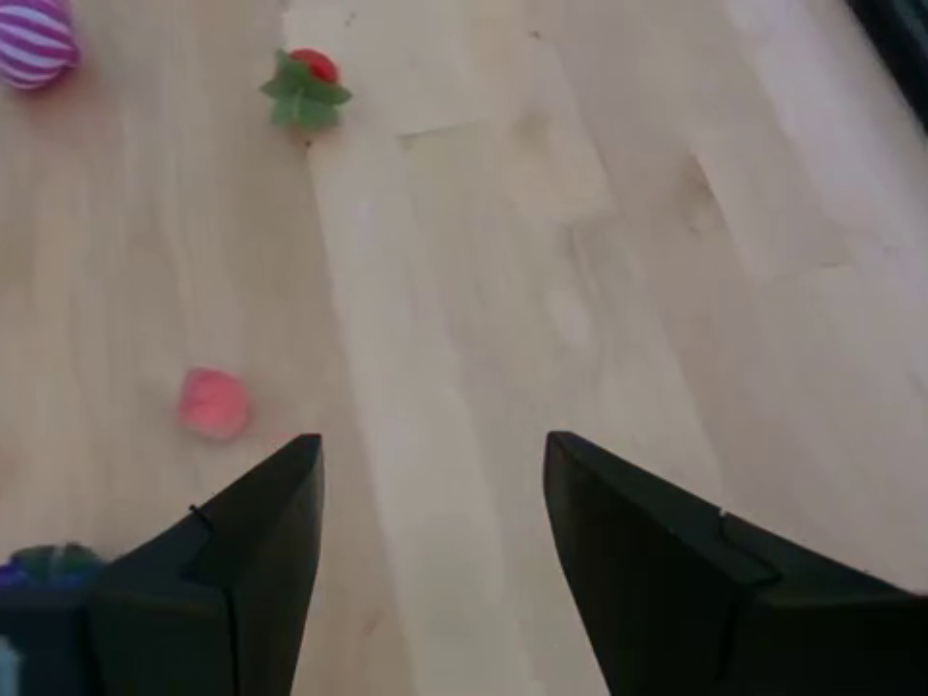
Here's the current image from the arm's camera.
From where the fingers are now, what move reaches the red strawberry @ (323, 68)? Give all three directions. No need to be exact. 3 cm to the left, 8 cm up and 23 cm forward in the gripper frame.
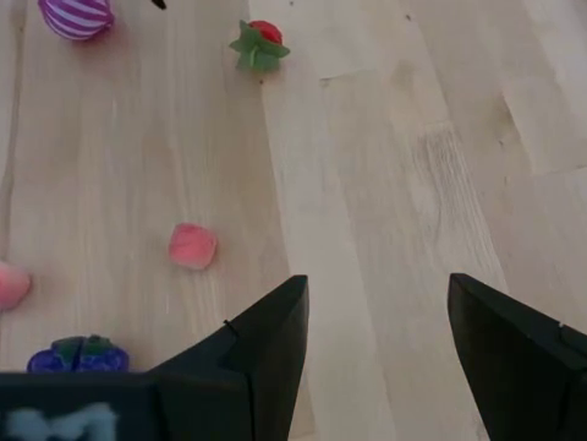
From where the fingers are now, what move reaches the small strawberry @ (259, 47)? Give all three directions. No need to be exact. 7 cm to the left, 7 cm up and 23 cm forward in the gripper frame.
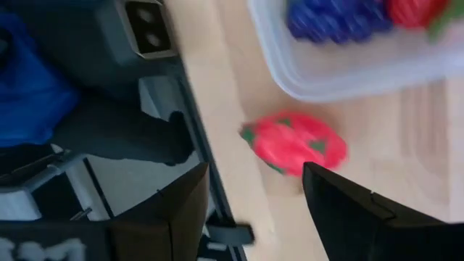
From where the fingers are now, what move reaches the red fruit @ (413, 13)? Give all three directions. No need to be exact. 8 cm to the right, 7 cm up and 3 cm forward in the gripper frame.
